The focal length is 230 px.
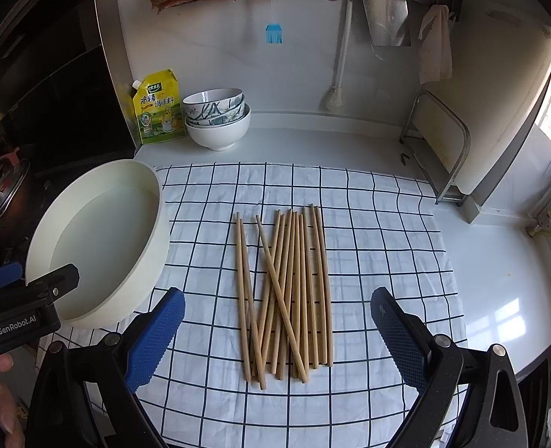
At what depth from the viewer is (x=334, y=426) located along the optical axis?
17.7cm

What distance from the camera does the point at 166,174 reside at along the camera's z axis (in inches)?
15.90

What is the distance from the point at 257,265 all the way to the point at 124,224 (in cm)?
22.6

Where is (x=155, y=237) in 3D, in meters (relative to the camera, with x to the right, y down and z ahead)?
(-0.140, 0.015, 0.244)

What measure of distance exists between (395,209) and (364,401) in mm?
308

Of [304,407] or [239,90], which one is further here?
[239,90]

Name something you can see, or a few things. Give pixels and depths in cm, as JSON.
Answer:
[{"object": "dark grid lines", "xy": [371, 238], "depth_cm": 33.2}]

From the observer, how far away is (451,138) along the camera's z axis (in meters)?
0.314

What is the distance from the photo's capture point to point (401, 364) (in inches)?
2.68

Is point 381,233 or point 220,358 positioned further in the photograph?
point 381,233

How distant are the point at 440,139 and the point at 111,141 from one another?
2.438 ft

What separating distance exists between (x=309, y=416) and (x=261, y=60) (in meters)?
0.596

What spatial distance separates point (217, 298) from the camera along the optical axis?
27.6 centimetres

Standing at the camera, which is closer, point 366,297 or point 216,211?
point 366,297

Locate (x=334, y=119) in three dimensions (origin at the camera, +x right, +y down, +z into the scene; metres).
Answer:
(0.137, -0.246, 0.493)

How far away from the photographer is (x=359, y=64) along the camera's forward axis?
0.382 meters

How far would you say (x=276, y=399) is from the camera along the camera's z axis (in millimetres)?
203

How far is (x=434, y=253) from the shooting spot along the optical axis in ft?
1.023
